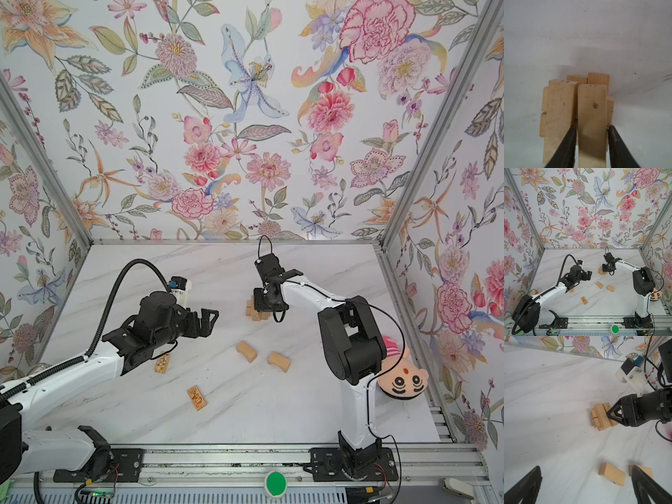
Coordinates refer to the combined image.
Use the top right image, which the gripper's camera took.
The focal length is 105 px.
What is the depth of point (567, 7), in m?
0.131
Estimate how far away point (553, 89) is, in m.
0.093
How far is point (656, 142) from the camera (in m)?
0.124
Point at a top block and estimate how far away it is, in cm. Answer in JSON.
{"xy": [592, 106], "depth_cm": 8.7}
